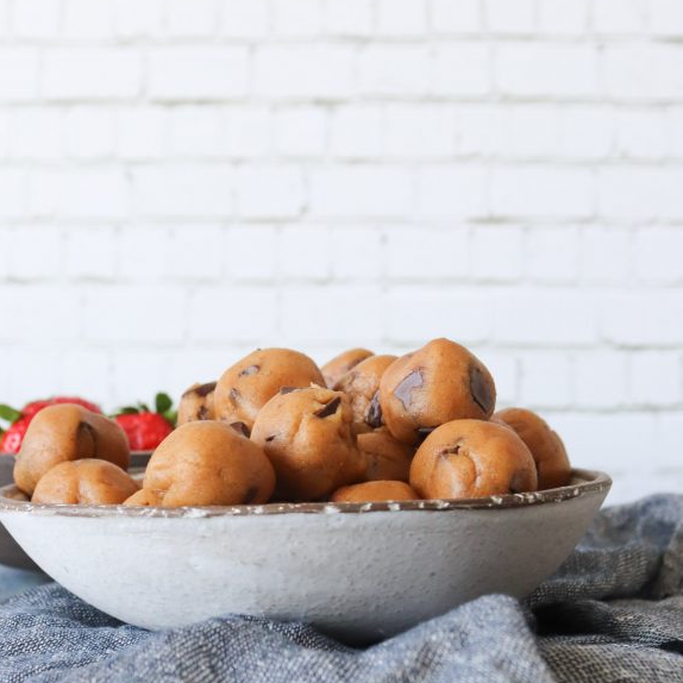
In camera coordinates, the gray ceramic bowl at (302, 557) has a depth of 45 cm.
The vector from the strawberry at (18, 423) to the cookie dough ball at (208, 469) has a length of 22 cm.
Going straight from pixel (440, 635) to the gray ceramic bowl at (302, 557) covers 5 cm.
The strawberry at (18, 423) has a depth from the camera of 66 cm.
